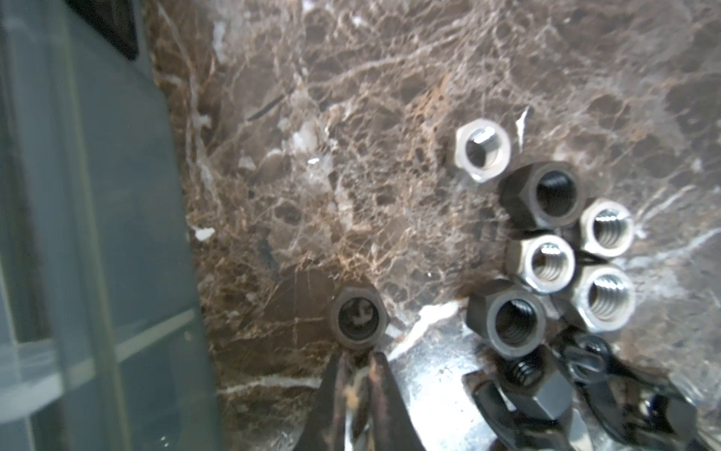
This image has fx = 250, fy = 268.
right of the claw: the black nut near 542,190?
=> Yes
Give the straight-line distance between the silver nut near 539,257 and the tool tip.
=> 8.4 cm
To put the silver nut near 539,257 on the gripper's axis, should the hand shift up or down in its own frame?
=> Up
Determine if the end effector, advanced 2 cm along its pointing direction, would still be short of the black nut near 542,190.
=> Yes
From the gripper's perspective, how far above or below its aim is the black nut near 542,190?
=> 5.3 cm up
